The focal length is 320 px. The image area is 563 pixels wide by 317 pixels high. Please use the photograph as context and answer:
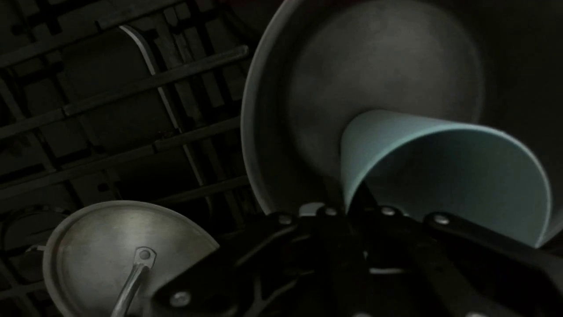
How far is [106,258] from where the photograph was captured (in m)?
0.308

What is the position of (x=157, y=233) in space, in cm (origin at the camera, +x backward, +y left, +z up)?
(-29.8, 11.6, -6.7)

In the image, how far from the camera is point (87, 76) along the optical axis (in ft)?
0.952

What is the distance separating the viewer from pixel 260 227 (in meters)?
0.116

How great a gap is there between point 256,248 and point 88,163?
10.10 inches

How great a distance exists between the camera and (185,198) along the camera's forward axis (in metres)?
0.297

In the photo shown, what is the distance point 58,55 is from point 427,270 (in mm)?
330

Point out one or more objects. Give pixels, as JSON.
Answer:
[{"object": "cup wall", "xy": [374, 136]}]

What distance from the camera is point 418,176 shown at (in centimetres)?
22.5

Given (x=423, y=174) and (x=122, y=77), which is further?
(x=122, y=77)

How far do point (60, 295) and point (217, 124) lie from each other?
25.0 cm

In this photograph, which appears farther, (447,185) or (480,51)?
(480,51)

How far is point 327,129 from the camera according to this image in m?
0.265

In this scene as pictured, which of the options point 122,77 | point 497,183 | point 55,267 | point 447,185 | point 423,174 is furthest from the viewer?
point 55,267

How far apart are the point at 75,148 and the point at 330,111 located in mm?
239

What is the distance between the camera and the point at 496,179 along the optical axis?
16.0cm

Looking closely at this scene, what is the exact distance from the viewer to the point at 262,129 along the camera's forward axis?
194mm

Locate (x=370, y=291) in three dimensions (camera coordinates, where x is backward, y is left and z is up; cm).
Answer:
(-7.7, -2.1, -3.1)
